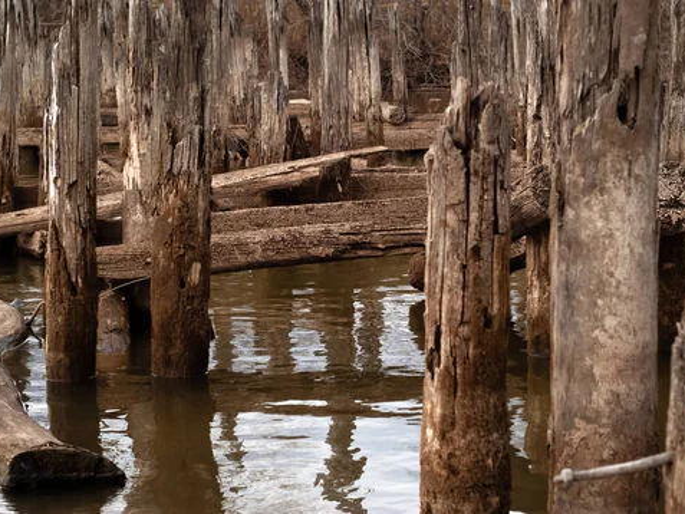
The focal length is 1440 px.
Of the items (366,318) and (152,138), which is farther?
(366,318)

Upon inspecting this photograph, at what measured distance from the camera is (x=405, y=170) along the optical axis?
500 inches

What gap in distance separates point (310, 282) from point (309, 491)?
5726 millimetres

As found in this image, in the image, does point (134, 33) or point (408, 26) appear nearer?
point (134, 33)

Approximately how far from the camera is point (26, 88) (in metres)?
19.1

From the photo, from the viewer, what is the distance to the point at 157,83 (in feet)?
26.7

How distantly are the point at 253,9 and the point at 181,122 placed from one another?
80.9ft

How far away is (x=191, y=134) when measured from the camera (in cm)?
806

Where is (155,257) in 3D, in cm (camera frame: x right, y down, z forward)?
(-107, 0, 820)

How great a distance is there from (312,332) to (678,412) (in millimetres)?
5913

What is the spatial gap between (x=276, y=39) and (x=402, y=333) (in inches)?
374

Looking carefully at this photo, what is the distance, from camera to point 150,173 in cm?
820

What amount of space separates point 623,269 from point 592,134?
489mm

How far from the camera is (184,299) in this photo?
26.9 ft

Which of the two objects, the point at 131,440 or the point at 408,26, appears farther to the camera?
the point at 408,26

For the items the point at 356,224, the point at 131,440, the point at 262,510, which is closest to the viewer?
the point at 262,510

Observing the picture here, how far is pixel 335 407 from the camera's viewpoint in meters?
8.07

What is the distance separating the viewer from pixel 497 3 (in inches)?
598

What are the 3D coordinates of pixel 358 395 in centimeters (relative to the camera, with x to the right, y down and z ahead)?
(9, 80, 832)

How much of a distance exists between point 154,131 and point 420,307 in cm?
336

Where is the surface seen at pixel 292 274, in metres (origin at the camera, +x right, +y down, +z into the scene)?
(-0.44, 0.16, 12.52)

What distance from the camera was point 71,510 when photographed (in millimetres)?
6284

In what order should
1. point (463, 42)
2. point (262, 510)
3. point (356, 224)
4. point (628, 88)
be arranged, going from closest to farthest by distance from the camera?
1. point (628, 88)
2. point (262, 510)
3. point (356, 224)
4. point (463, 42)
